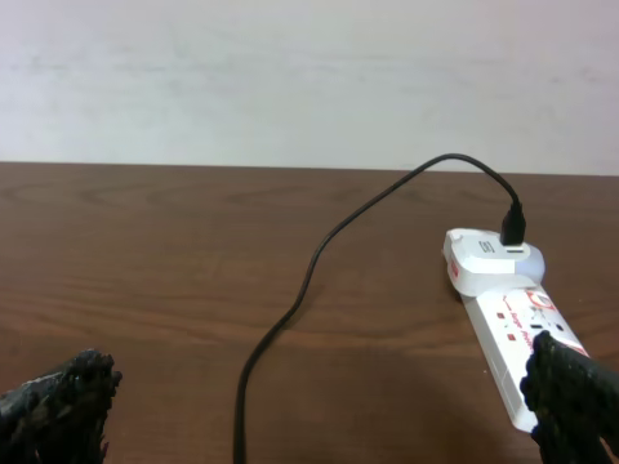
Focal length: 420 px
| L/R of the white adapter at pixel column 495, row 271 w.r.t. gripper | right |
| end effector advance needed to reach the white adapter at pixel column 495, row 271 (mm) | 212 |
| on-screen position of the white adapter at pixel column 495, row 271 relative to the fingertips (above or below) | above |
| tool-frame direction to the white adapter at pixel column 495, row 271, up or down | down |
